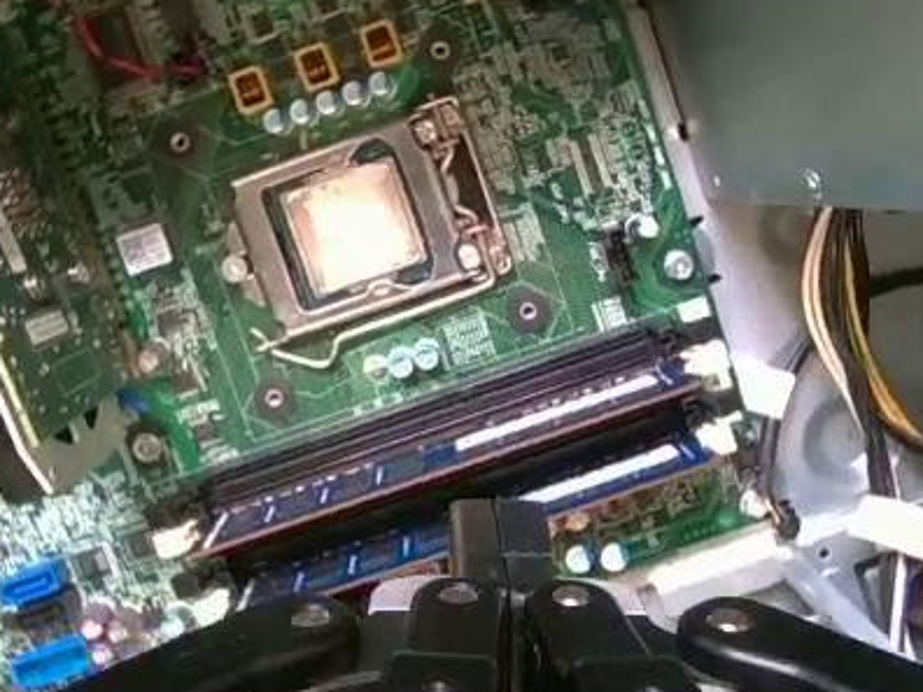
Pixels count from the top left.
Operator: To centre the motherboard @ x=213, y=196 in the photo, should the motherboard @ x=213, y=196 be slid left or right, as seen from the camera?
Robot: right
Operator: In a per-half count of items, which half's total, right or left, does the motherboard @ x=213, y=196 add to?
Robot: left
